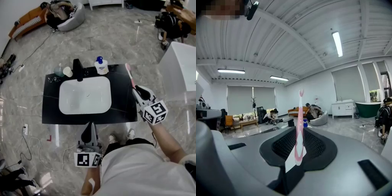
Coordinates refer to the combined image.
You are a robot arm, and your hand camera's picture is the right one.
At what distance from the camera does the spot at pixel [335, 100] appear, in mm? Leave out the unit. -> 2628
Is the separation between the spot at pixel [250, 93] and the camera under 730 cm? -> yes
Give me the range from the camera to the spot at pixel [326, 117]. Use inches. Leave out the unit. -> 78.5
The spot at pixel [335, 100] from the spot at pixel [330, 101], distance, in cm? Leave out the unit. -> 28.3
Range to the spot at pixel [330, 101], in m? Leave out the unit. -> 2.848
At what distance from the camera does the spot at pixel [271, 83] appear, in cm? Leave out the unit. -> 456.6
